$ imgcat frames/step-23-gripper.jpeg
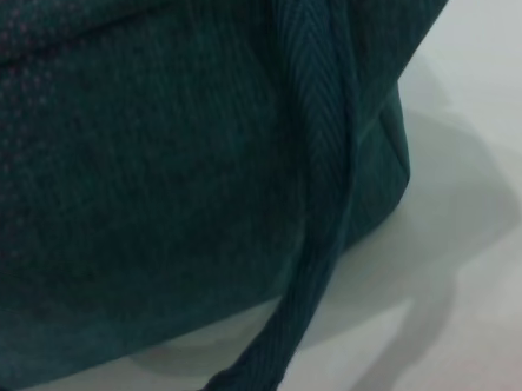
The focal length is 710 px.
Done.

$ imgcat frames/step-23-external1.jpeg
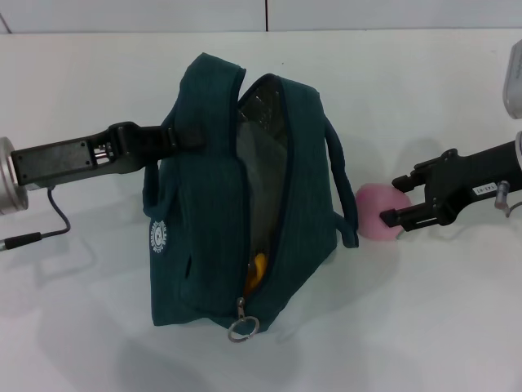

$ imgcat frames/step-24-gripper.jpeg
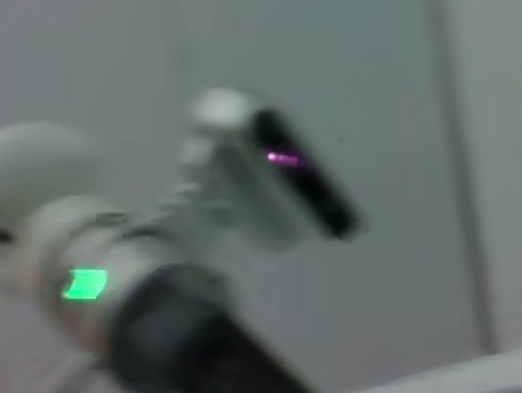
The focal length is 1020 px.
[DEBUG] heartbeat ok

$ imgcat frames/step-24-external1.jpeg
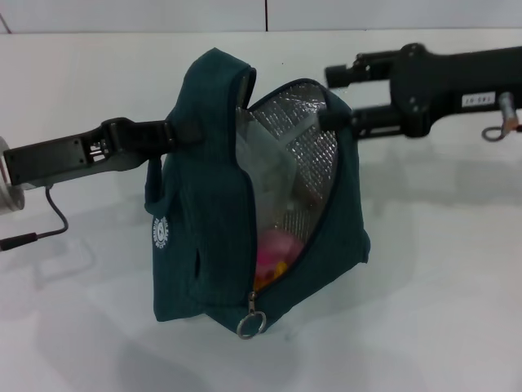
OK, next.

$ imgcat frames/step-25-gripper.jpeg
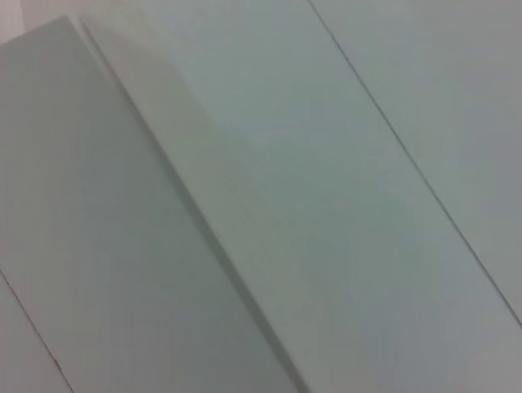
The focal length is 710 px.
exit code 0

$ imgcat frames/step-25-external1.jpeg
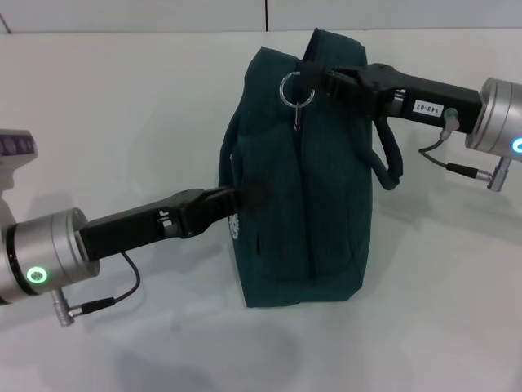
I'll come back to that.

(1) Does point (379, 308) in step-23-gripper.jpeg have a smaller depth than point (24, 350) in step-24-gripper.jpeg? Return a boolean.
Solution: True
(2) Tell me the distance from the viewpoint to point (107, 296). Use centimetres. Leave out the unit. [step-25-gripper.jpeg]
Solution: 136.3
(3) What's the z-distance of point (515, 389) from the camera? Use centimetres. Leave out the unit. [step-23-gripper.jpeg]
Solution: 26.0
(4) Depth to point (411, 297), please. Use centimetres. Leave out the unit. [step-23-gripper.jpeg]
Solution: 28.8
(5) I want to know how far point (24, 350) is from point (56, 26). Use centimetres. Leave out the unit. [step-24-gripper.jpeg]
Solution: 48.2
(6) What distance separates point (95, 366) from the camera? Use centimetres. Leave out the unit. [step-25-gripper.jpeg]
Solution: 133.7
